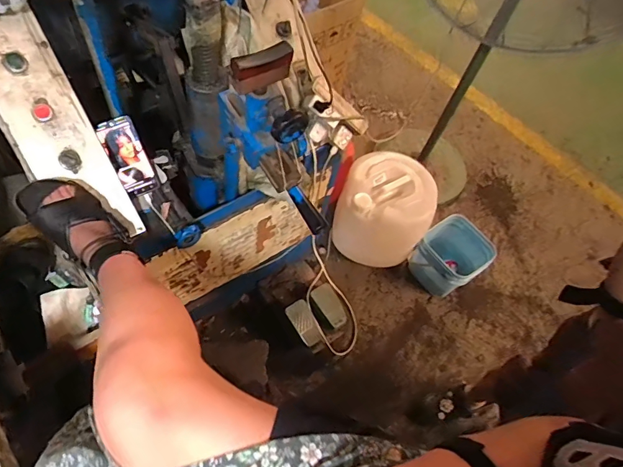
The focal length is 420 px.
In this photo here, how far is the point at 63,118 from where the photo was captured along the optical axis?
2.413 feet

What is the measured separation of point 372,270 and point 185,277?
0.81m

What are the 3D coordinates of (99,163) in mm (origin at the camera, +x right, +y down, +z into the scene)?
(-401, -133, 769)

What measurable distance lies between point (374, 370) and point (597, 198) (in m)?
1.47

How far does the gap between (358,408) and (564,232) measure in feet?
4.06

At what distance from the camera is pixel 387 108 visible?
2.08m

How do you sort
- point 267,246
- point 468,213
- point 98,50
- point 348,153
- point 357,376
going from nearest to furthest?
point 98,50
point 267,246
point 357,376
point 348,153
point 468,213

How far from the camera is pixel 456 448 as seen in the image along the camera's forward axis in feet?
1.31

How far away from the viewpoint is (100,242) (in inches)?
27.12

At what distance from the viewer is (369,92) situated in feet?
6.93

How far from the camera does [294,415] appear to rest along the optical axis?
4.218 feet

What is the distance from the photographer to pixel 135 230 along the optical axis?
0.79 meters

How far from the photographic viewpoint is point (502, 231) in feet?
5.91

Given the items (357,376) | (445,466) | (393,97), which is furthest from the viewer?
(393,97)

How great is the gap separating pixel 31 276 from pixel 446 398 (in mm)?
1208

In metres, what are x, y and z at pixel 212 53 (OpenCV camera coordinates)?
(-0.166, -0.299, 0.688)

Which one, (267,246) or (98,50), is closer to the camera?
(98,50)

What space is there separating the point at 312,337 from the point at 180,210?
65.4 cm

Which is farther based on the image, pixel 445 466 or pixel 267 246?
pixel 267 246

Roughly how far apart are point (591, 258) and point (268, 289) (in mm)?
1422

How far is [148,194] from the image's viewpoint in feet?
2.89

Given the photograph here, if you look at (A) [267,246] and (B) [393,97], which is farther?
(B) [393,97]

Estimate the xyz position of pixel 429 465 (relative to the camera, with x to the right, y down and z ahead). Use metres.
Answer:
(0.102, 0.202, 0.373)
